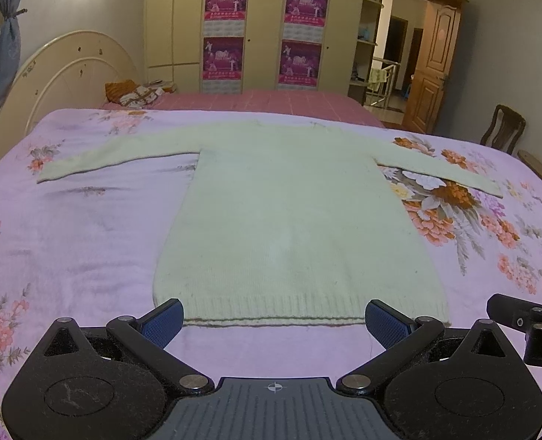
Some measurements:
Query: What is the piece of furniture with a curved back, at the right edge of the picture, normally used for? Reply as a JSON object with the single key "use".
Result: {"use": "sitting on"}
Query: Range to the pale green sweater at [294, 220]? Tell me briefly.
Result: Estimated at 0.386 m.
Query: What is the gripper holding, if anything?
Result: Nothing
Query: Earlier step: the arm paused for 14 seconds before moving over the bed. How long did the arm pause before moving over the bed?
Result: 14 seconds
Query: I want to know how far the point at [357, 92] is from the camera. Tell me briefly.
Result: 2.938 m from the camera.
Query: Next, the distance between the flowery purple bedspread at [71, 238] and the pale green sweater at [294, 220]. Answer in a sentence.
Result: It comes to 0.326 m.
Query: Check if the point at [242, 334] is closer to camera than the point at [431, 288]. Answer yes or no.
Result: Yes.
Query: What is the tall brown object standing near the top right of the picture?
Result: An open wooden door
